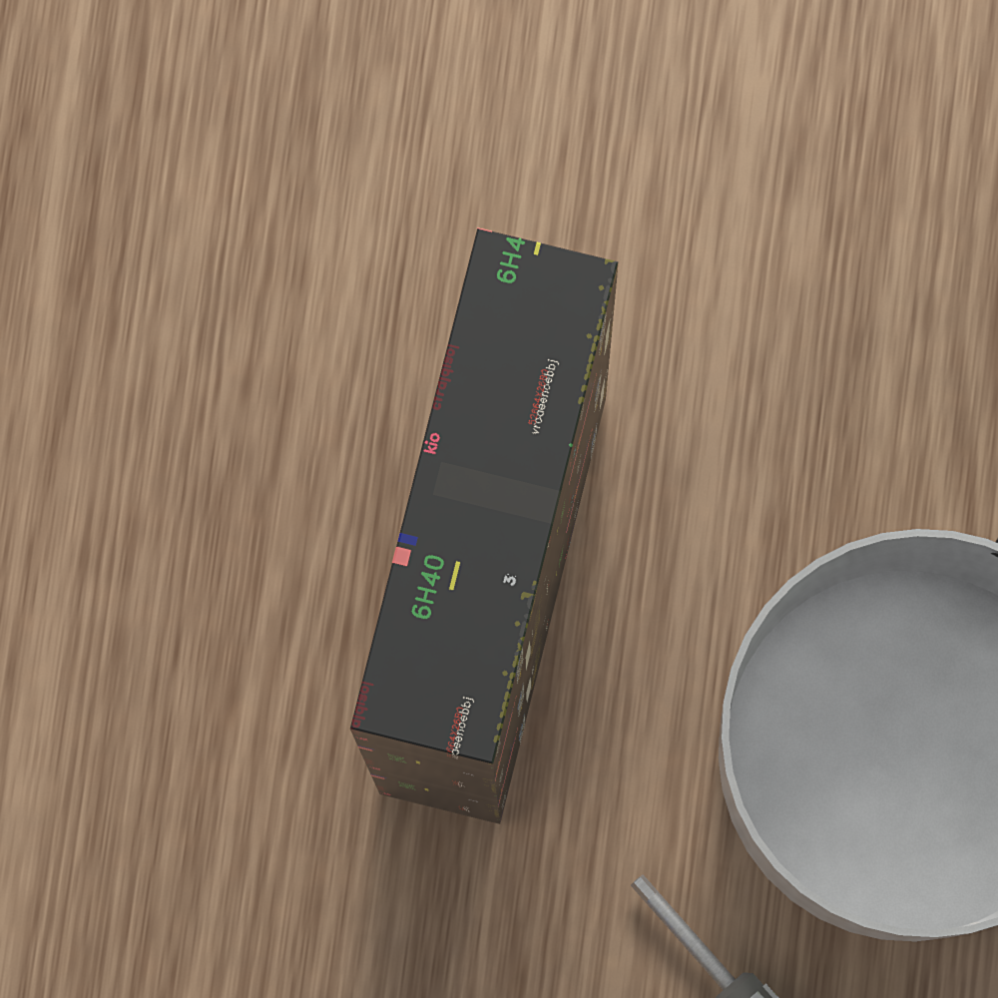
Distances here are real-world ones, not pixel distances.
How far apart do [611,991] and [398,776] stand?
17.7cm

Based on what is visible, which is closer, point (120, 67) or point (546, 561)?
point (546, 561)

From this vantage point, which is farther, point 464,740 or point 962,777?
point 962,777

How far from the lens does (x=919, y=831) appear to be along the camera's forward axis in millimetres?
1874

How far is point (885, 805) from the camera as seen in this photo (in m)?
1.876

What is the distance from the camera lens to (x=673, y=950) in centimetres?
187.1

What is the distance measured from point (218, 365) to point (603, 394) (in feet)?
0.597

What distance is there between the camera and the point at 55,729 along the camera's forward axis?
1.888 metres

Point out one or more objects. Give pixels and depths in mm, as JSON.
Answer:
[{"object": "box", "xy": [487, 526], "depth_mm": 1592}]

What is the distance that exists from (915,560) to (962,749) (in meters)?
0.088

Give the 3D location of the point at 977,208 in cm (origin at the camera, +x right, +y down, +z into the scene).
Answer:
(21.3, -12.9, 191.9)

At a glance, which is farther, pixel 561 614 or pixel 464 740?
pixel 561 614

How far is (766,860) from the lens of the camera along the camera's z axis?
179.4 cm

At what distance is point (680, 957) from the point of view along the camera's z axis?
1.871 meters

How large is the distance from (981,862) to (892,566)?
0.134 meters

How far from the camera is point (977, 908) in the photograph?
6.132 ft

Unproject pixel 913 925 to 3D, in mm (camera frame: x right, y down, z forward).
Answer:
(180, 185, 1868)

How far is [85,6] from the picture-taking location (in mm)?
1936
